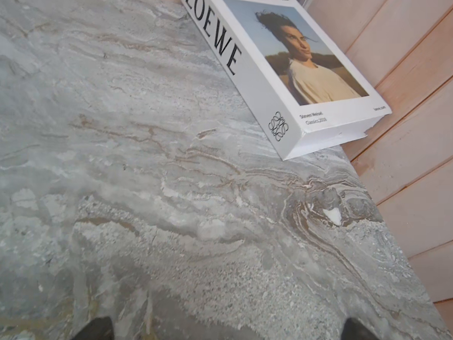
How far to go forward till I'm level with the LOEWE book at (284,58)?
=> roughly 0.263 metres
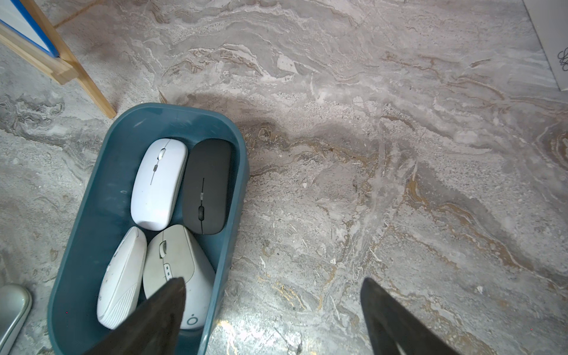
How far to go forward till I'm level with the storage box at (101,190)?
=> roughly 0.126 metres
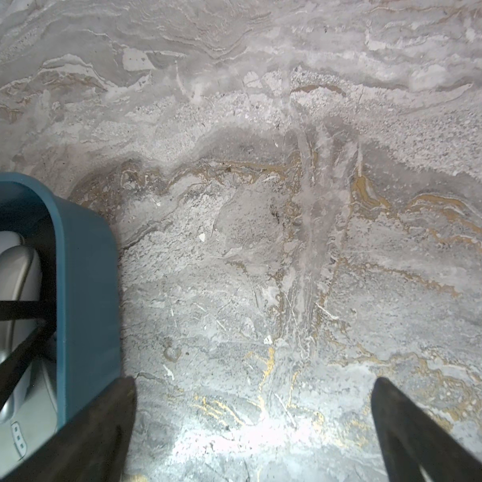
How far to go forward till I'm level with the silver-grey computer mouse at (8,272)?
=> roughly 0.098 metres
